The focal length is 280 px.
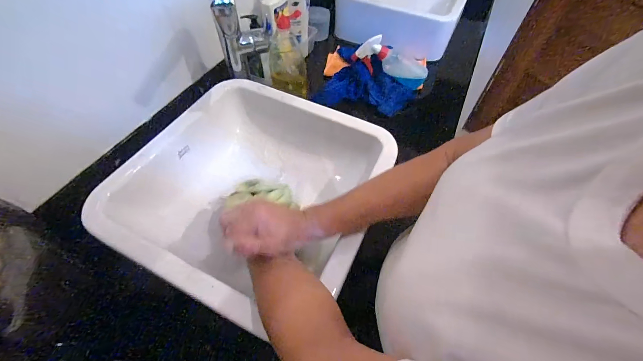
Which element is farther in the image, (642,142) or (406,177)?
(406,177)

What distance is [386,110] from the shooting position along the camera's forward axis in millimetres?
809

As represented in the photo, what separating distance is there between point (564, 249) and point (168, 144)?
1.827 feet

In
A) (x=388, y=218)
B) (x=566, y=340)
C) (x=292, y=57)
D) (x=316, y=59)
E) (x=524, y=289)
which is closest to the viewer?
(x=566, y=340)

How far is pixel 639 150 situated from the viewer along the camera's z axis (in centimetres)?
15.8

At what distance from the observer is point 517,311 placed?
15.1 centimetres

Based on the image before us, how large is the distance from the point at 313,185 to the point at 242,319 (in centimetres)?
29.2

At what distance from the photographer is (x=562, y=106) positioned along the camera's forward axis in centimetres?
21.0

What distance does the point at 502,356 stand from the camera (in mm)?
140

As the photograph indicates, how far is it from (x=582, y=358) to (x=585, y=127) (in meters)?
0.15

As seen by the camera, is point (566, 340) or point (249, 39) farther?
point (249, 39)

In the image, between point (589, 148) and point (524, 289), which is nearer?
point (524, 289)

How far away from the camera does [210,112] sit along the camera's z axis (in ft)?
1.83

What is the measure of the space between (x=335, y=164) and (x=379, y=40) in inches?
14.89

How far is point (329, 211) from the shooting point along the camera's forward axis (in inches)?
15.06

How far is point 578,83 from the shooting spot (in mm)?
224

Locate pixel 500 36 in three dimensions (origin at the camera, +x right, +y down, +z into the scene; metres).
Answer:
(0.887, -0.717, 1.397)

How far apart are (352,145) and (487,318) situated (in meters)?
0.43

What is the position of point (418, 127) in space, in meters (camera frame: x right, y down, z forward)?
(0.284, -0.155, 0.826)

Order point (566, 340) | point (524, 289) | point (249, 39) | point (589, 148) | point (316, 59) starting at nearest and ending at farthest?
point (566, 340) → point (524, 289) → point (589, 148) → point (249, 39) → point (316, 59)

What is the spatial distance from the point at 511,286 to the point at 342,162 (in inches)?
16.44

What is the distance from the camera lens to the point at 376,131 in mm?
523

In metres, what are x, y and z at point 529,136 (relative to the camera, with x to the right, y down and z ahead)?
(0.166, -0.035, 0.225)
